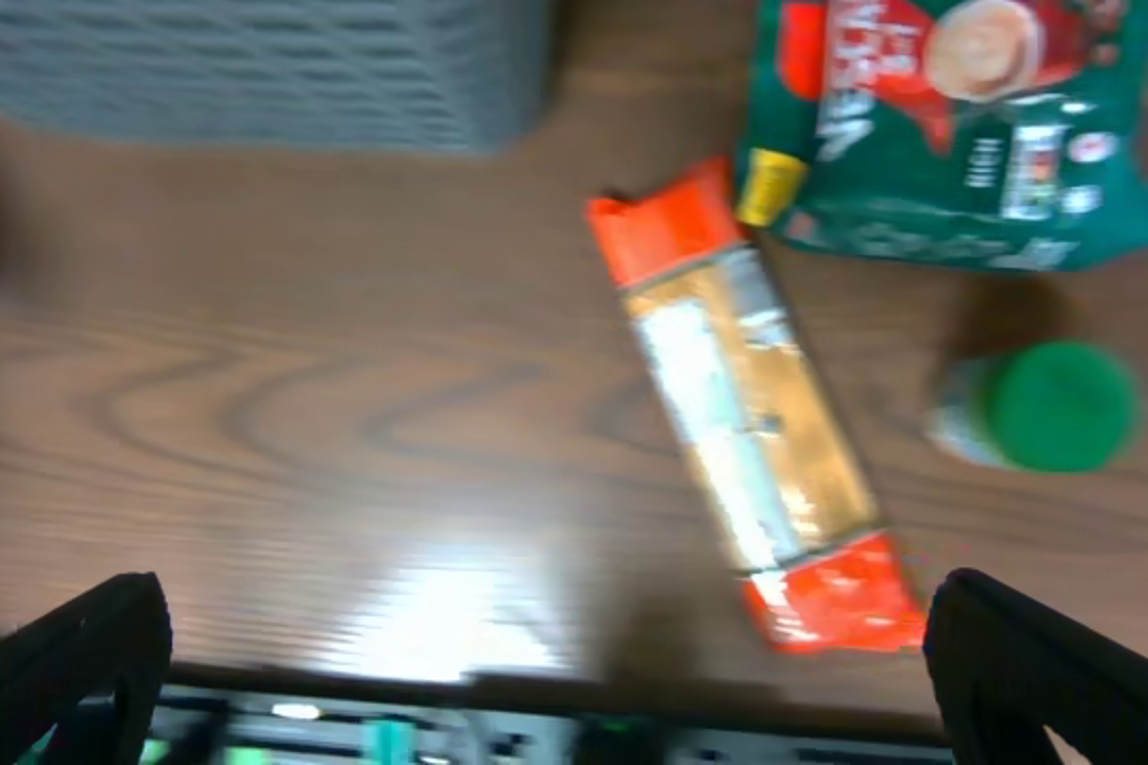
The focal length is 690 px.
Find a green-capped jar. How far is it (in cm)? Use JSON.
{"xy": [1036, 413], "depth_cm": 33.5}
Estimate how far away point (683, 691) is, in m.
0.419
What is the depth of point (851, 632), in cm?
38.7
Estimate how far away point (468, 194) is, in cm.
44.7
